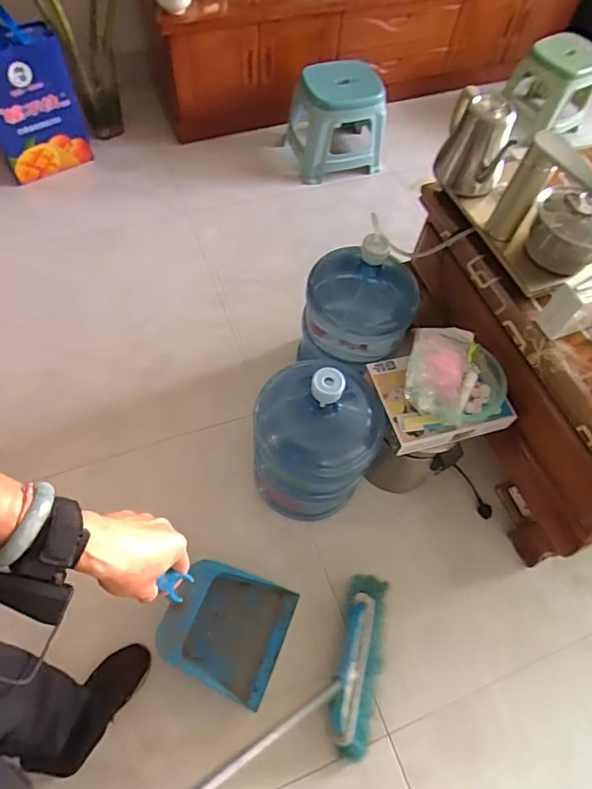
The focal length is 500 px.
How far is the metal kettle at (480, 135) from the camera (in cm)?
97.8
